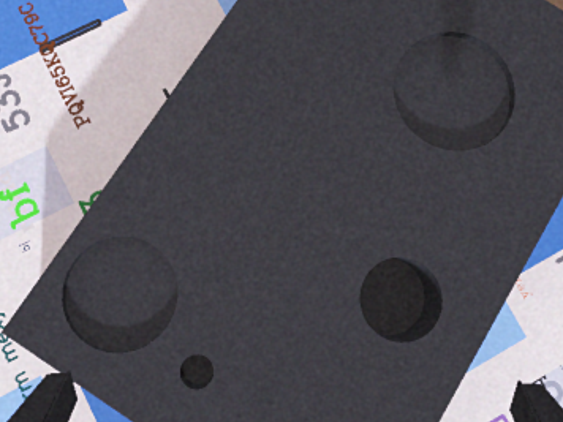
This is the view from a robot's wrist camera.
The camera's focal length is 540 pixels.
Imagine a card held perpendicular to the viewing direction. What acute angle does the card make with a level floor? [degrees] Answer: 7
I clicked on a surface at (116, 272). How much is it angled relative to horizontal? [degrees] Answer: 0
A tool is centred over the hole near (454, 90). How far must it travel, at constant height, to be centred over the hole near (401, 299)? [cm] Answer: 7.5
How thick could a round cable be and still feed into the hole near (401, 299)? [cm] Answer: 2.7
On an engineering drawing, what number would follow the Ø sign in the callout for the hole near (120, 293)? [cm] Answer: 3.7
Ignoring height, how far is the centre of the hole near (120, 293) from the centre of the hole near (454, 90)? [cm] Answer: 13.3
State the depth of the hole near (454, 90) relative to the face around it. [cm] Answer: 0.4
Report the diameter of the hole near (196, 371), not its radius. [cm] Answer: 1.1
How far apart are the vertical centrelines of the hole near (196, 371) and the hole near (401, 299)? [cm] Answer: 7.0
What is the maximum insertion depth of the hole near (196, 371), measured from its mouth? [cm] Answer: 0.8
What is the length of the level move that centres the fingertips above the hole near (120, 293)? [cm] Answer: 5.5
